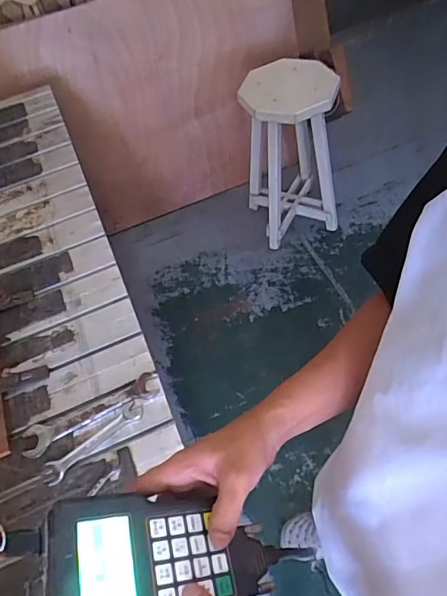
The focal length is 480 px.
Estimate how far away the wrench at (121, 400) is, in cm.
85.6
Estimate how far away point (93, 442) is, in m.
0.82
